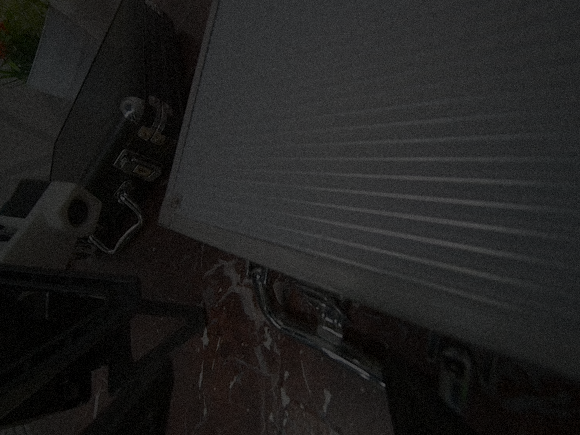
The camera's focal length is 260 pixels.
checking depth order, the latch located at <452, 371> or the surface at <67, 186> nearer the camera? The latch located at <452, 371>.
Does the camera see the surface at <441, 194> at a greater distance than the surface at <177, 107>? Nope.
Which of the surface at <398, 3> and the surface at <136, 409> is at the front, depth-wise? The surface at <136, 409>.
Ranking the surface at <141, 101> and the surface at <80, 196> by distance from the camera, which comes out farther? The surface at <141, 101>.
